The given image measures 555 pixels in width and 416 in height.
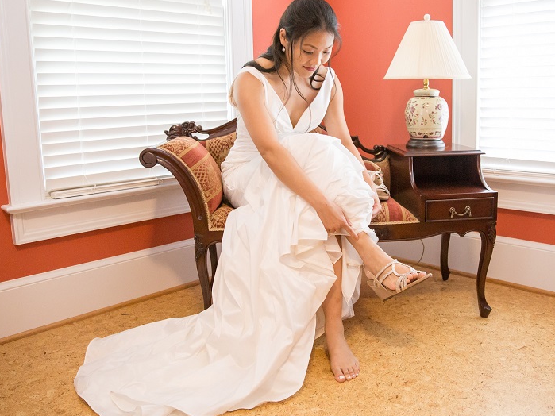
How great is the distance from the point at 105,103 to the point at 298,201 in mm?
1201

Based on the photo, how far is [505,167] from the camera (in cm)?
296

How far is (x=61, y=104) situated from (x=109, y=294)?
3.04ft

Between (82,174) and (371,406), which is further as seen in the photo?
(82,174)

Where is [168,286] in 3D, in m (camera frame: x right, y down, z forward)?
(-0.57, 0.41, 3.18)

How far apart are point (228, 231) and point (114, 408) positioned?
730 millimetres

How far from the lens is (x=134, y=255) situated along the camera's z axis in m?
3.03

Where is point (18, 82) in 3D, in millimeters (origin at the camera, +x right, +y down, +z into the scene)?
(-1070, -523, 2544)

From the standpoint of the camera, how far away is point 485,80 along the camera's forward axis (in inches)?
118

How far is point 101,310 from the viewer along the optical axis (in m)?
2.91

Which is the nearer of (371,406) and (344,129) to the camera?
(371,406)

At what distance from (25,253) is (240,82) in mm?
1218

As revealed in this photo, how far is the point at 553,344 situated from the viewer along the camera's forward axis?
230cm

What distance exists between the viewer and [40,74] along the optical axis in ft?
8.61

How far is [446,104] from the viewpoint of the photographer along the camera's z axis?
9.36 feet

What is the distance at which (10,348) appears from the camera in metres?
2.54

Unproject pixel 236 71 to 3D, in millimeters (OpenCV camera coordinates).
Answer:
(-226, -756, 3302)

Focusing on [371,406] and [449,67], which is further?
[449,67]

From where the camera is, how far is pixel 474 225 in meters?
2.53

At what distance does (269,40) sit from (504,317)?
2.04 metres

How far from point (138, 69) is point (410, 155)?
1.38 meters
